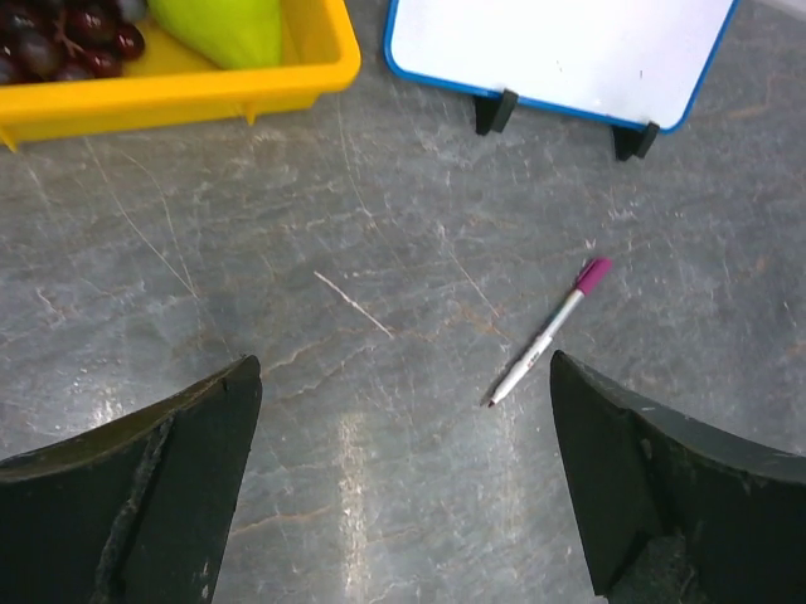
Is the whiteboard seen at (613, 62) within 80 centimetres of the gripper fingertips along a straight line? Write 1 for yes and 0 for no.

1

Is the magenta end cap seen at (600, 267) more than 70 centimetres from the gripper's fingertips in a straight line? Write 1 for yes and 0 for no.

0

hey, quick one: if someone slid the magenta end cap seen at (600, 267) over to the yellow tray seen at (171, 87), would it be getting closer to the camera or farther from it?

closer

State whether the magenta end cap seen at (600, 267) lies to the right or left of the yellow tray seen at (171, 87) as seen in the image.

right

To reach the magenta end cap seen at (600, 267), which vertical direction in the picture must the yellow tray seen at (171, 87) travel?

down

